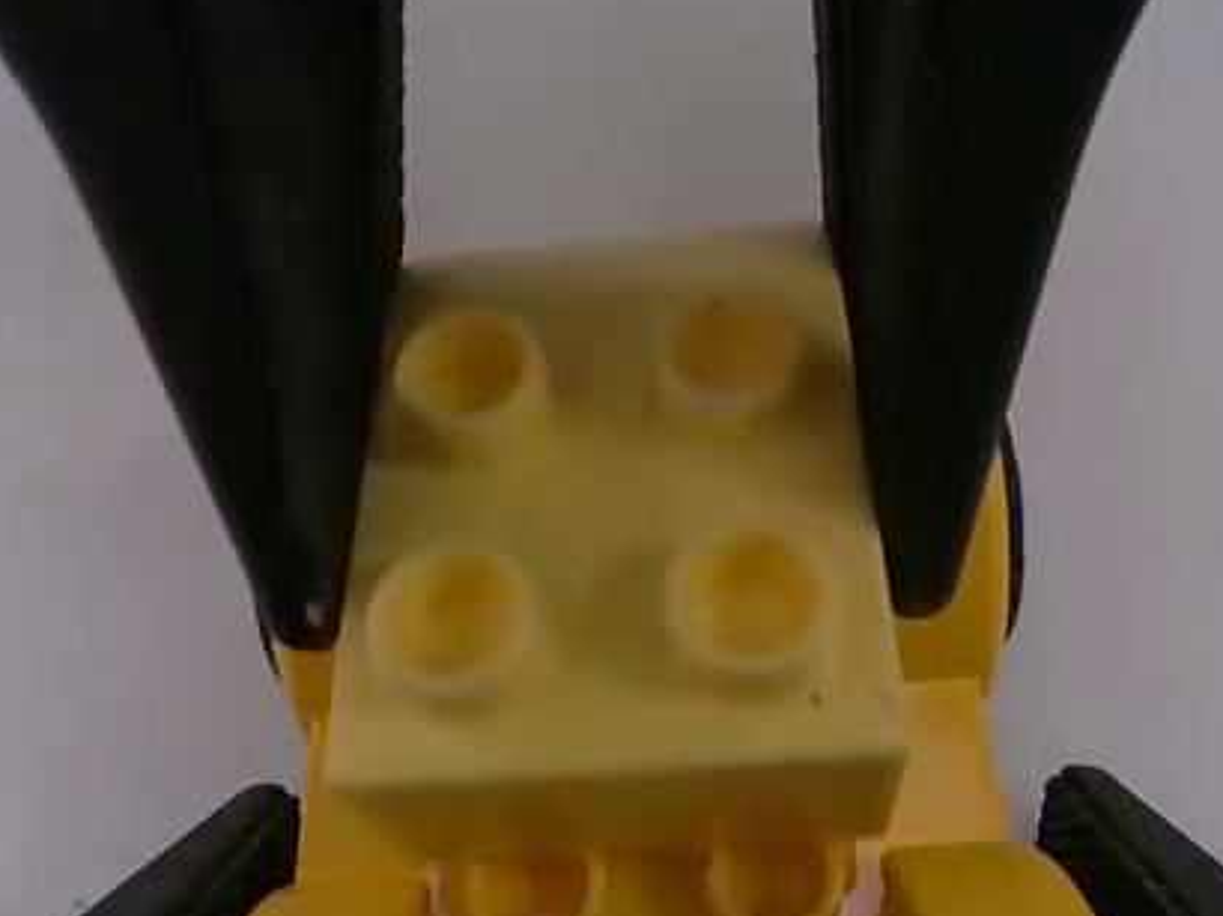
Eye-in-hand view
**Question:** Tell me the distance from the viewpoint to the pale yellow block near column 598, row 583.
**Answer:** 0.069 m.

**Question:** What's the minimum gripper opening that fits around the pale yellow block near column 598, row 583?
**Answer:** 0.032 m.

